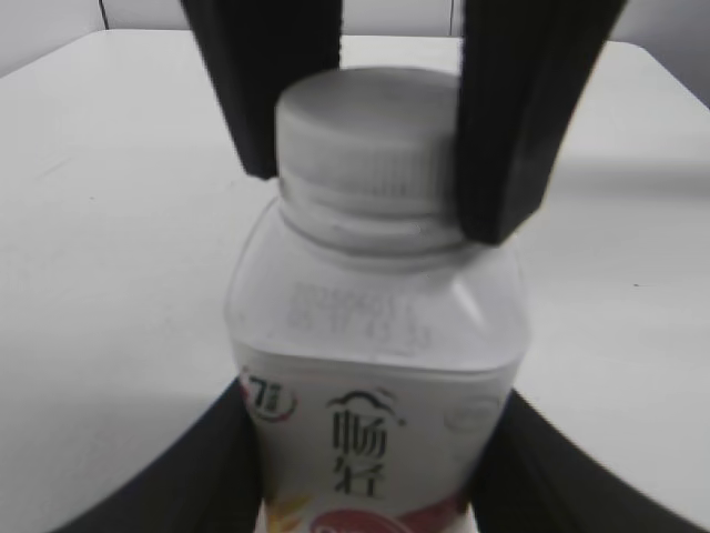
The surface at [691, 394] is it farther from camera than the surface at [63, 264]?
no

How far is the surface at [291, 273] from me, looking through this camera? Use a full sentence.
The surface at [291, 273] sits 3.4 inches from the camera.

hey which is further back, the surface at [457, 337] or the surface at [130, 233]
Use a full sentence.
Of the two, the surface at [457, 337] and the surface at [130, 233], the farther is the surface at [130, 233].

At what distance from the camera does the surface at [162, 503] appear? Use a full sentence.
The range from the camera to the surface at [162, 503] is 2.8 inches.

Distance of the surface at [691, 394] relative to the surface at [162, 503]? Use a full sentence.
The estimated distance from the surface at [691, 394] to the surface at [162, 503] is 7.9 inches.

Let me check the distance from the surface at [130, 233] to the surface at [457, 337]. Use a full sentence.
The actual distance between the surface at [130, 233] and the surface at [457, 337] is close to 9.7 inches.

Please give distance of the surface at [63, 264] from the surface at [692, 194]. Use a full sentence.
The real-world distance between the surface at [63, 264] and the surface at [692, 194] is approximately 13.8 inches.

